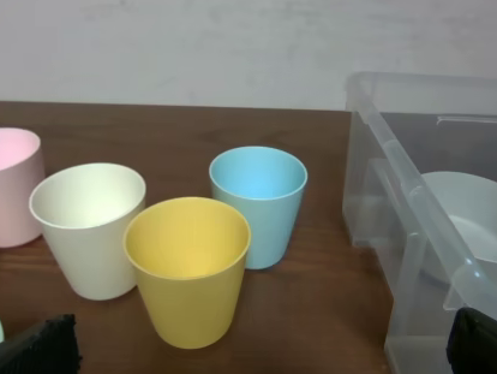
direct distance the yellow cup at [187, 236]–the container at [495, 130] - 30 cm
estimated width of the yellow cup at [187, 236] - 7 cm
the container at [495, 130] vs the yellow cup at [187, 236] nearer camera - the yellow cup
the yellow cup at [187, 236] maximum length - 10 cm
